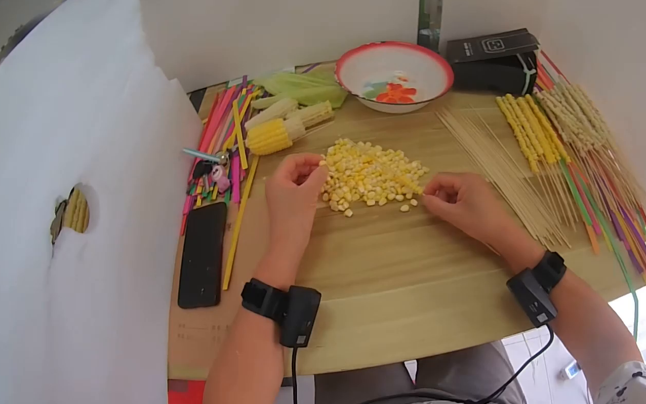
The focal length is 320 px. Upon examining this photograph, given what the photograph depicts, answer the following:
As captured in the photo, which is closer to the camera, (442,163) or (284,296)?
(284,296)

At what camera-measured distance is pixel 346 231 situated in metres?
0.440

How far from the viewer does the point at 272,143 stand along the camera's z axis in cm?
50.8

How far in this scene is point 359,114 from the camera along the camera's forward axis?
55.5 centimetres

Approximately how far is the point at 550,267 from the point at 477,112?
330 millimetres

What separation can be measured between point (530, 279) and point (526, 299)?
2.3 centimetres

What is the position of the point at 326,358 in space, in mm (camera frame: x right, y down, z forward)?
(0, 182, 337)

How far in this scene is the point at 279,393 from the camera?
320 mm

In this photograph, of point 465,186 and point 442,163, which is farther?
point 442,163

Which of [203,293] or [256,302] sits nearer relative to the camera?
[256,302]

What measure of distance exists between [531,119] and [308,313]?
0.492 m

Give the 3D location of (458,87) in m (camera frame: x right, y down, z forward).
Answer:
(0.657, -0.602, 1.418)

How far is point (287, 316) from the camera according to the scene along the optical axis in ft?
1.079

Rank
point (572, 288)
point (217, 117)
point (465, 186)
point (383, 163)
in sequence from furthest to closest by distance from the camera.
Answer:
1. point (217, 117)
2. point (383, 163)
3. point (465, 186)
4. point (572, 288)

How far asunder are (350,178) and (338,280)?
14.9 cm

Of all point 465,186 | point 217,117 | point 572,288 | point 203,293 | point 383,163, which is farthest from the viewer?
point 217,117

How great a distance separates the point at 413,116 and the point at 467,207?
9.38 inches

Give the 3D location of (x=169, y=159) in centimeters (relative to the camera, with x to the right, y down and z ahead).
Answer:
(-25.8, -7.5, 47.8)

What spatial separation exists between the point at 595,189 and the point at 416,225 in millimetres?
327

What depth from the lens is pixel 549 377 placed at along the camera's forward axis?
763 millimetres

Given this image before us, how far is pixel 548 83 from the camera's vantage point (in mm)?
527

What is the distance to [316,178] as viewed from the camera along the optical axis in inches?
15.85

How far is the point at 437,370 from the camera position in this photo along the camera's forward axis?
465mm
